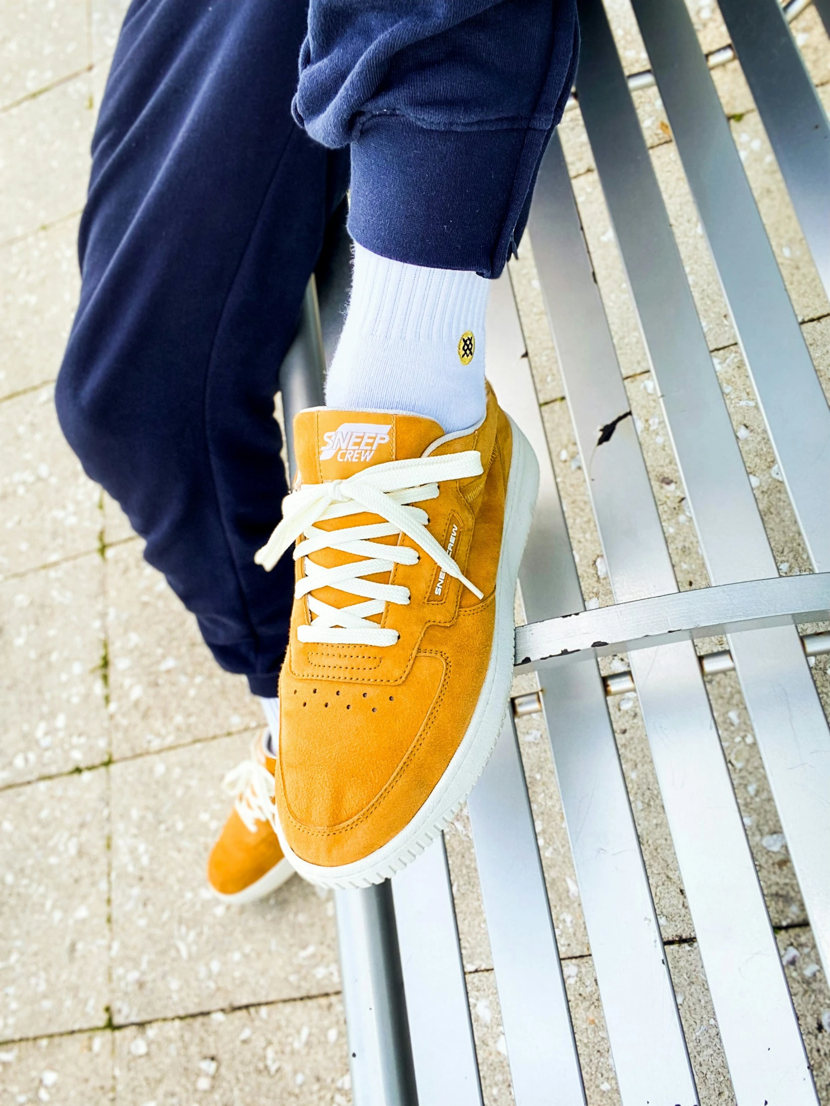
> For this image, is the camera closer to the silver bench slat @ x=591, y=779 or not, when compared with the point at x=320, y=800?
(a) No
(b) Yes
a
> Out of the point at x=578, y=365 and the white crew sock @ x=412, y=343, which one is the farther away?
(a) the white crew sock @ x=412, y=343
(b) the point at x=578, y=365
b
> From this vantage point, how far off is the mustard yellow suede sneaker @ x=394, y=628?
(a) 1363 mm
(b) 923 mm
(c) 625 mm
c
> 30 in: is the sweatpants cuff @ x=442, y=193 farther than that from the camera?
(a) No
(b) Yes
a
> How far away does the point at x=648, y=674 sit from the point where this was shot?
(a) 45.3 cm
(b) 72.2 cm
b
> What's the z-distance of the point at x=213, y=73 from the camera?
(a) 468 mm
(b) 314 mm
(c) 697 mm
c
